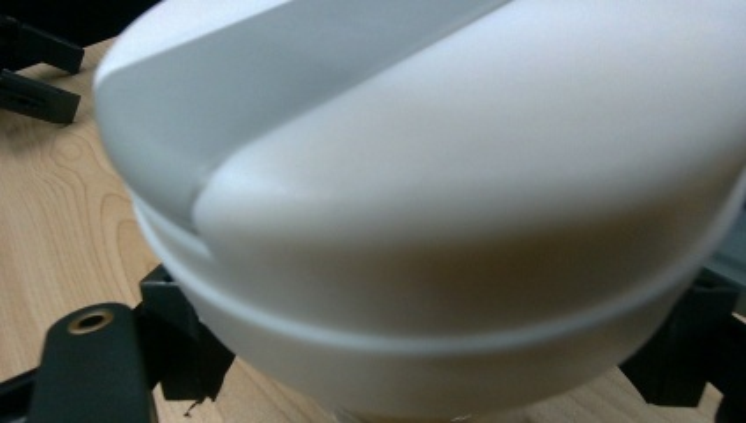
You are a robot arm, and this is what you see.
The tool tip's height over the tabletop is 4.4 cm.
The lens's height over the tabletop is 13.3 cm.
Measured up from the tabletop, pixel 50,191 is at 0.0 cm.
